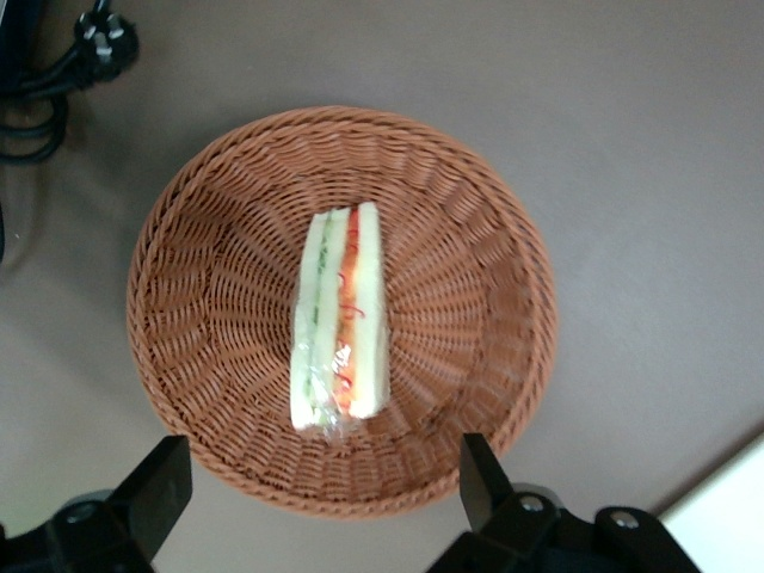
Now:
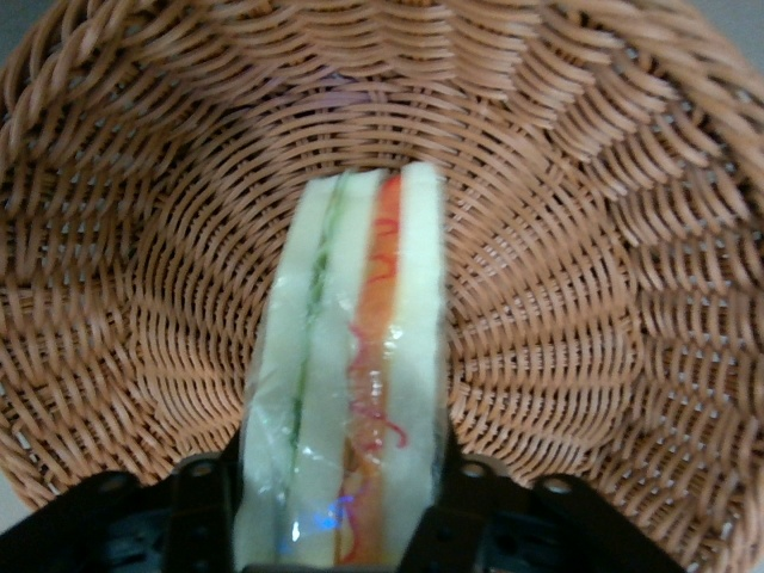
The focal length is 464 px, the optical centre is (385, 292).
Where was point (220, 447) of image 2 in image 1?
[273, 393]
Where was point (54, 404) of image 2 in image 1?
[180, 378]
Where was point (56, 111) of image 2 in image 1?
[176, 220]
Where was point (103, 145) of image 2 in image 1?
[192, 232]
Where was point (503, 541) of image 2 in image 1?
on the gripper
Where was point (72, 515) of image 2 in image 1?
on the gripper
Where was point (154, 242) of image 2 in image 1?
[217, 279]
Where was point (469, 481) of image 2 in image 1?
on the gripper
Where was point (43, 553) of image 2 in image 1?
on the gripper
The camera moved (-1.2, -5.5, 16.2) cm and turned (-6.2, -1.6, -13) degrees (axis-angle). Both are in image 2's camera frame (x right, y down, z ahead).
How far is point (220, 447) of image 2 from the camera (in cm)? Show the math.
Same point in image 1: (273, 393)
Lens distortion: small
With the camera's turn undone = (273, 393) rotated by (6.2, 1.6, 13) degrees = (274, 316)
Parallax in y = 316 - 447 = -131 px
Pixels from centre = 316 - 292 = 24 px
Depth = (focal length · move down - pixels from centre · move ahead) / parallax = (464 · (-5.5) - 24 · 16.2) / (-131) = (-2552 - 388.8) / (-131) = -2940.8 / (-131) = 22.4 cm
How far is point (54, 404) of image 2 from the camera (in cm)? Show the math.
Same point in image 1: (180, 378)
Lens distortion: small
With the camera's turn undone = (180, 378) rotated by (6.2, 1.6, 13) degrees = (189, 281)
Parallax in x = 189 - 54 = 135 px
Pixels from centre = 189 - 385 = -196 px
Depth = (focal length · move right - pixels from centre · move ahead) / parallax = (464 · (-1.2) - (-196) · 16.2) / 135 = (-556.8 - (-3175.2)) / 135 = 2618.4 / 135 = 19.4 cm
